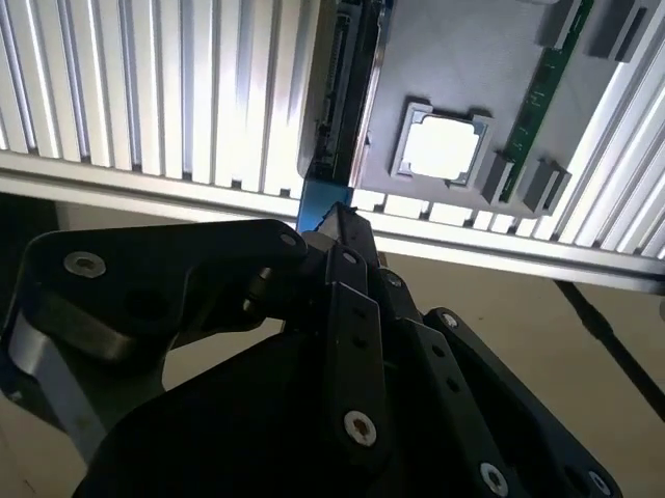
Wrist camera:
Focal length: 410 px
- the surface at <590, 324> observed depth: 72.9cm
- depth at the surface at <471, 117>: 29.2cm
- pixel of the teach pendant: no teach pendant in this image
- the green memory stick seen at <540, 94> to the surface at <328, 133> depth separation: 11.7cm
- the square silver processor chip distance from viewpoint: 29.8cm
